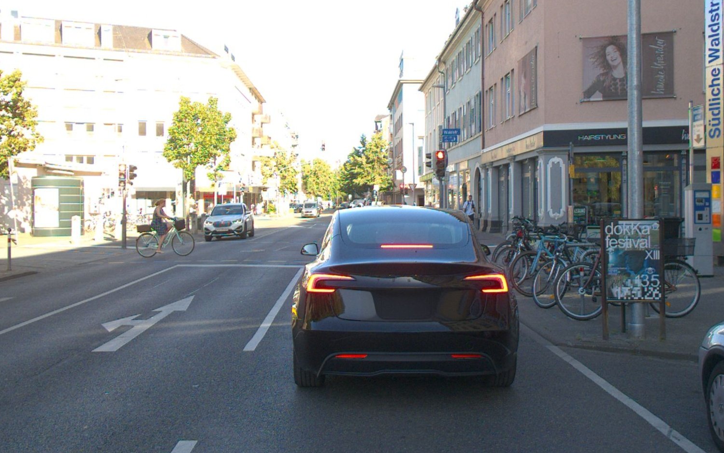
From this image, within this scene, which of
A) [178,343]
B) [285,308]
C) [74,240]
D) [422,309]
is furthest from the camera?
[74,240]

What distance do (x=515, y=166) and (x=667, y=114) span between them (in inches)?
298

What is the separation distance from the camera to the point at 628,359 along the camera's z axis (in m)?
7.60

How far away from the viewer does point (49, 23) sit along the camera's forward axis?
258ft

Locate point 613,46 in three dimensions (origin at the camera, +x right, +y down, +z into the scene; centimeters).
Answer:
(859, -586, 2635)

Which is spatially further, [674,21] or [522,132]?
[522,132]

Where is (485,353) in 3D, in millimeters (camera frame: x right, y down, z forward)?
(899, 884, 5721)

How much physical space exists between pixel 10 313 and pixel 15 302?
5.23 ft

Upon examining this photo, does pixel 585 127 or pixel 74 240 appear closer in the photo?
pixel 585 127

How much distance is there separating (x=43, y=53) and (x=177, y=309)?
7417cm

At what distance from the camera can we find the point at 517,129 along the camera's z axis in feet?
104

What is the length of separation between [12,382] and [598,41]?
2372 cm

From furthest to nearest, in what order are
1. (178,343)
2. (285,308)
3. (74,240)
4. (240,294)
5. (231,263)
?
(74,240)
(231,263)
(240,294)
(285,308)
(178,343)

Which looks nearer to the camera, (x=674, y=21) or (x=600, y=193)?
(x=674, y=21)

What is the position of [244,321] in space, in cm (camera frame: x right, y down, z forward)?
(-151, 116, 1011)

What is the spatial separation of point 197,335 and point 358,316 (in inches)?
154

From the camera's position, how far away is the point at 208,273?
17.0 metres

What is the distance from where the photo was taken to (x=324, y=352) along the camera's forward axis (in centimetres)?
578

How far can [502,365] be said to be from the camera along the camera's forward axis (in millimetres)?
5818

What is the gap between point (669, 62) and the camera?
2575 cm

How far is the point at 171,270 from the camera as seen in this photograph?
59.9ft

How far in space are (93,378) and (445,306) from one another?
327 centimetres

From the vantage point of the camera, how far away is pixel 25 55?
3032 inches
